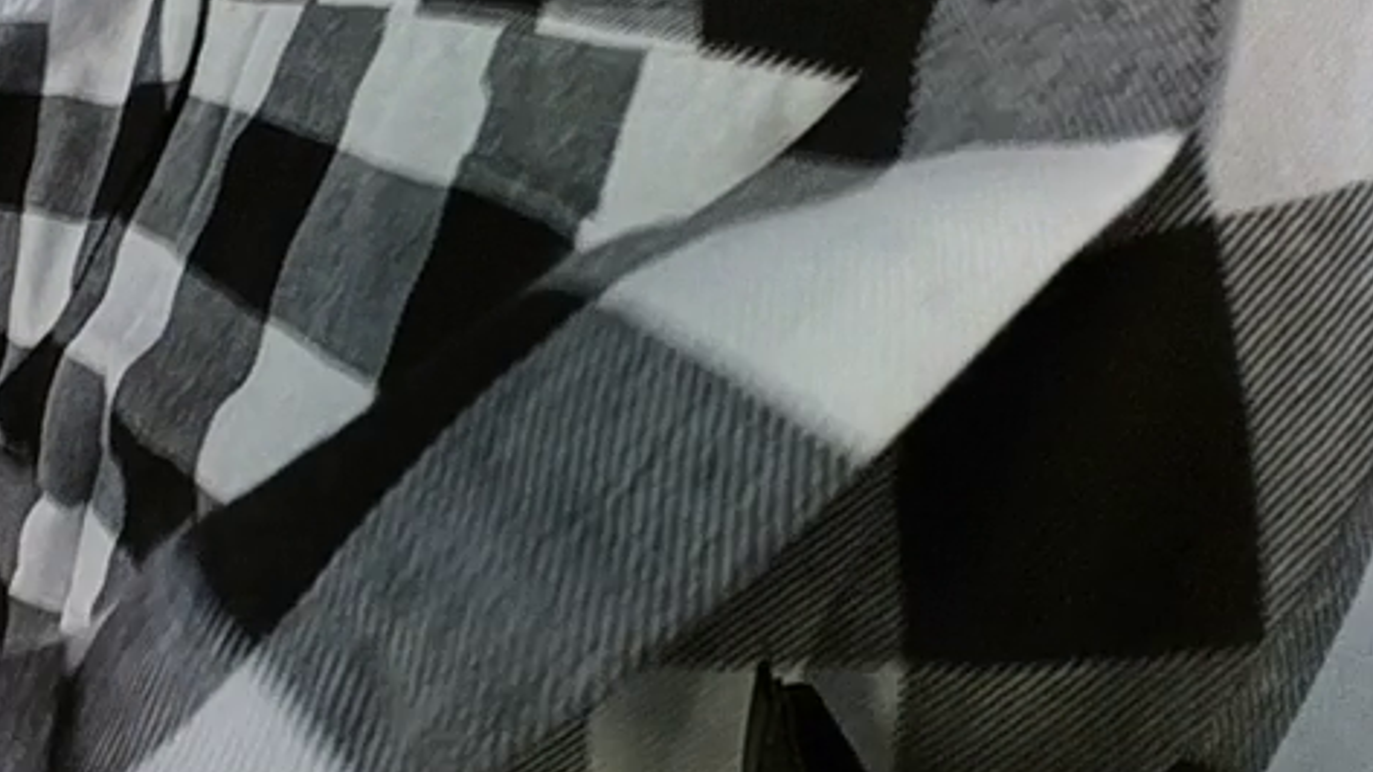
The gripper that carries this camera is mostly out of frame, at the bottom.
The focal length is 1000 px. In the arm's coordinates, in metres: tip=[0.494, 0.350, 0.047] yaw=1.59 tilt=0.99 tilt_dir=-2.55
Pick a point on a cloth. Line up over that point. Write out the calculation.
Cloth: at (790, 117)
Where the gripper would land: (684, 729)
Error right in the picture ~ 0.015 m
Error up in the picture ~ 0.076 m
Picture right, in the arm's axes = (cos(yaw), sin(yaw)) = (cos(1.59), sin(1.59)) = (-0.019, 1.000)
Picture up, in the arm's axes = (-sin(yaw), cos(yaw)) = (-1.000, -0.019)
Move = error right * picture right + error up * picture up = 0.015 * (-0.019, 1.000) + 0.076 * (-1.000, -0.019) = (-0.076, 0.014) m
Target = tip + move = (0.494, 0.350) + (-0.076, 0.014) = (0.418, 0.364) m
Distance to move = sqrt((-0.076)**2 + 0.014**2) = 0.077 m
Already lined up (within 0.02 m)? 0.077 >= 0.02, so no
